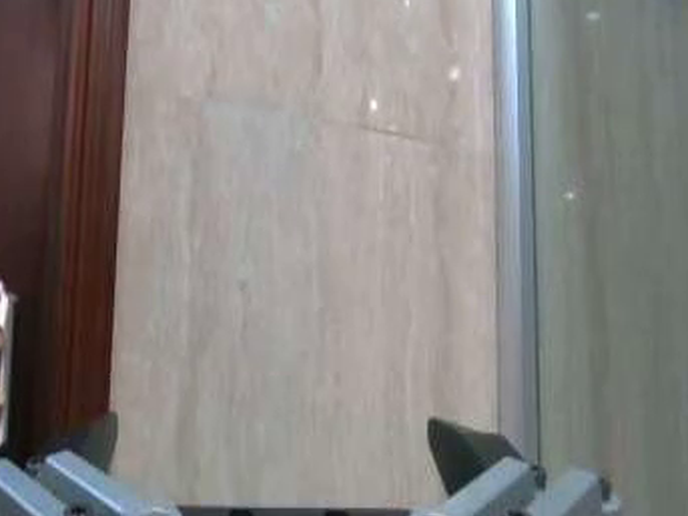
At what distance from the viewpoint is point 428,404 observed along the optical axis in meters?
0.810

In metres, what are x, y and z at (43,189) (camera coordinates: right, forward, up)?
(-0.346, 0.706, 0.059)

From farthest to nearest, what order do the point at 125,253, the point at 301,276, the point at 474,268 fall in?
the point at 474,268 → the point at 301,276 → the point at 125,253

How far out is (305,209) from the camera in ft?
2.493

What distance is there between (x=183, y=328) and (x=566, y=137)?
50.3 centimetres

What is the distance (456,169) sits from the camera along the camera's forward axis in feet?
2.819

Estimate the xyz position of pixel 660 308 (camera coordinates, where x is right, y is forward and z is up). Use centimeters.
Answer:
(31.8, 71.6, -3.6)

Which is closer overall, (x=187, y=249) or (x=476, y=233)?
(x=187, y=249)

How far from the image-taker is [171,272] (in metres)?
0.683

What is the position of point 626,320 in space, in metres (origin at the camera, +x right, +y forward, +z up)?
(0.300, 0.753, -0.048)

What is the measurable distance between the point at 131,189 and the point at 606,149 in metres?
0.541

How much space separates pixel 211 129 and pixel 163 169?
0.219 feet

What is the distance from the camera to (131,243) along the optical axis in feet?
2.187

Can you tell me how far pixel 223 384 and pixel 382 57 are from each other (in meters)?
0.366

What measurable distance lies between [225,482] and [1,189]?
355 mm

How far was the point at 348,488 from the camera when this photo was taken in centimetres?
75.5

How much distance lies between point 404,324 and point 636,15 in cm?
36.6

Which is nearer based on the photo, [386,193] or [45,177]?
[45,177]

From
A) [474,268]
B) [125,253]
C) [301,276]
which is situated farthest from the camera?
[474,268]

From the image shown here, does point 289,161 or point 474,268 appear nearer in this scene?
point 289,161

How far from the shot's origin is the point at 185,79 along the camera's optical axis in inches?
27.91

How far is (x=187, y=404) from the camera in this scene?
67.9 cm

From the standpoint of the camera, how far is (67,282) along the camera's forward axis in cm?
61.9
